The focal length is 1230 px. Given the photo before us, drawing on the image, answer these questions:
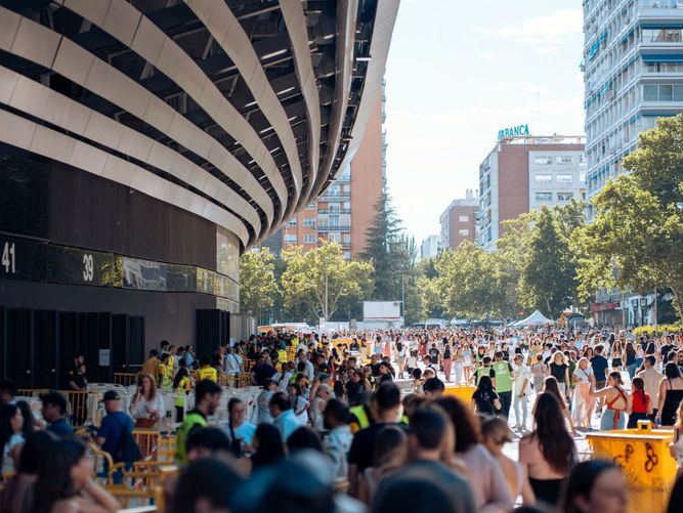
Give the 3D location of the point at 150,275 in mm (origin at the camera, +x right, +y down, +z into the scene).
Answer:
(-5247, 533, 33625)

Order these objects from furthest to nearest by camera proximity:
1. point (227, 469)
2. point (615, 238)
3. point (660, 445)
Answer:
point (615, 238) → point (660, 445) → point (227, 469)

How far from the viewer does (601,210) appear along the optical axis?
200 feet

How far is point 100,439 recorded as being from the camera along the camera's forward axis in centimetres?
1133

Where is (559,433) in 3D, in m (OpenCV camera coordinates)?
(1.57, 1.28, 8.84)

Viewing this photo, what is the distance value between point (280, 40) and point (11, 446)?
16.9 metres

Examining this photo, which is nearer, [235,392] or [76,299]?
[235,392]

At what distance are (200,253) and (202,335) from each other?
2.77 m

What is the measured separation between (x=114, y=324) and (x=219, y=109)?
6116mm

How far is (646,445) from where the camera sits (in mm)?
13351

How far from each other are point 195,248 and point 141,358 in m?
8.18

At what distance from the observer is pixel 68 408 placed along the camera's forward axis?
18968mm

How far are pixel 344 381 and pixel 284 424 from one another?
9957mm

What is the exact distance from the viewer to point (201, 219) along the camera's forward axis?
41657 millimetres

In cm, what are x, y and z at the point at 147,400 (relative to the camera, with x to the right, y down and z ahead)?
(-239, 178, 1515)

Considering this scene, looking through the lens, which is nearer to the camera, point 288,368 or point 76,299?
point 288,368

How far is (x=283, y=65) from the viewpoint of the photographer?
30.4 metres

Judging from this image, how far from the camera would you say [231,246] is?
171 feet

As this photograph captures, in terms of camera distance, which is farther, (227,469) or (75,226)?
(75,226)

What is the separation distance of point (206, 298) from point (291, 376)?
22869 millimetres

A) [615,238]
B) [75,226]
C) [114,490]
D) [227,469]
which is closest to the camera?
[227,469]

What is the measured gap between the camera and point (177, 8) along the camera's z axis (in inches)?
878

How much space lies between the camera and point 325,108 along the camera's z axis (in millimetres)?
36752
